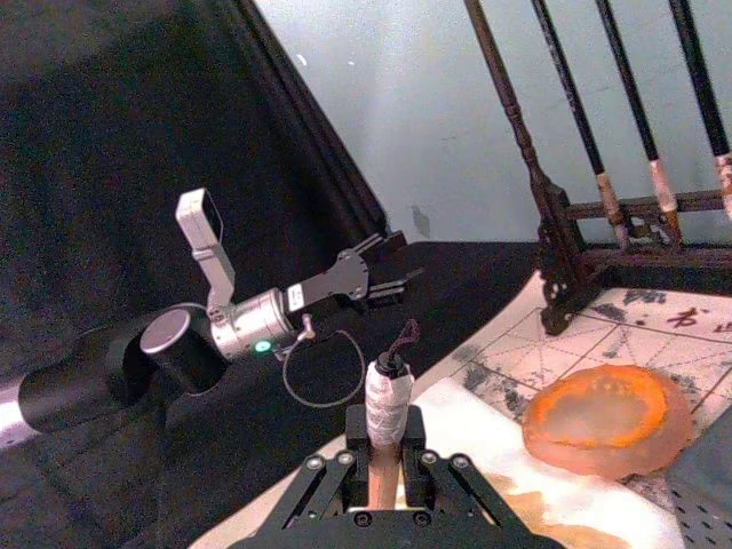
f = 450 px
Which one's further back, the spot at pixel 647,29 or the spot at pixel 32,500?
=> Looks like the spot at pixel 32,500.
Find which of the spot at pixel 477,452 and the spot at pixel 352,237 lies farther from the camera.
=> The more distant is the spot at pixel 352,237.
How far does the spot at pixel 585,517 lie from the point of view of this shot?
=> Approximately 10.0 inches.
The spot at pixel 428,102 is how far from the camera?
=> Looks like 27.3 inches.
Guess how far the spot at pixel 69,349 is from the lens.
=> 34.5 inches from the camera.
